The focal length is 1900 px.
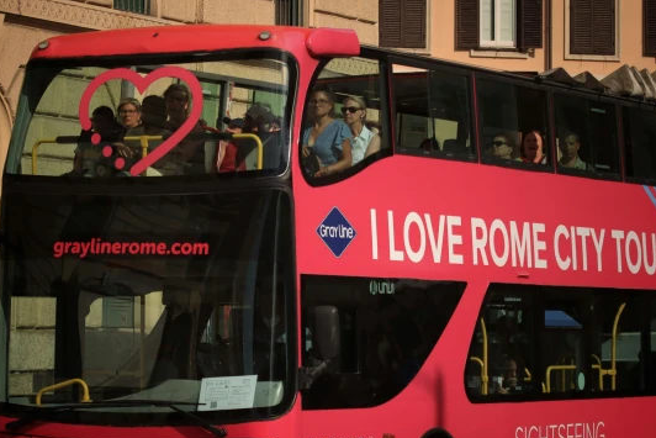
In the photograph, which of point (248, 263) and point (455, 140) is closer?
point (248, 263)

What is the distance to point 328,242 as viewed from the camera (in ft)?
44.4

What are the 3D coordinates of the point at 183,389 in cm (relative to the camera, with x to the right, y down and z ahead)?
(-98, 115, 1284)

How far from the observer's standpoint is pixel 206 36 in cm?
1349

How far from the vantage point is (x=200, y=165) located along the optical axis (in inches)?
518

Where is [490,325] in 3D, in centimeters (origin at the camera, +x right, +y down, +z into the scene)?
(135, 88, 1574)

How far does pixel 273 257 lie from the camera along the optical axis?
13.0 metres

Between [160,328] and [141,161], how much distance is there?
1.22 m

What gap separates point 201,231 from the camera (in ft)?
42.7

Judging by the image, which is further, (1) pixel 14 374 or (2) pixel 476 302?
(2) pixel 476 302

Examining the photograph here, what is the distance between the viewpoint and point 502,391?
1593 centimetres

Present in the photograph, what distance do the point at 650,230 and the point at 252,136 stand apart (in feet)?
21.1

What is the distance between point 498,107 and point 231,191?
3930mm

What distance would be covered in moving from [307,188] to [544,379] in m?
4.15

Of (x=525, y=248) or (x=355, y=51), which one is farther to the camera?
(x=525, y=248)

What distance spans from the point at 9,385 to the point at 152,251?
141cm

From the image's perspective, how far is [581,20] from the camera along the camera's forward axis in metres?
43.2

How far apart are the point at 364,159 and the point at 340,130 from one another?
44 centimetres

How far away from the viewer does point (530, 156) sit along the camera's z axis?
54.8 feet

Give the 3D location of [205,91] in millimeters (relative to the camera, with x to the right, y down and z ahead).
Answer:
(-863, -893, 13347)

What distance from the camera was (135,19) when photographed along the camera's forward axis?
24.0m
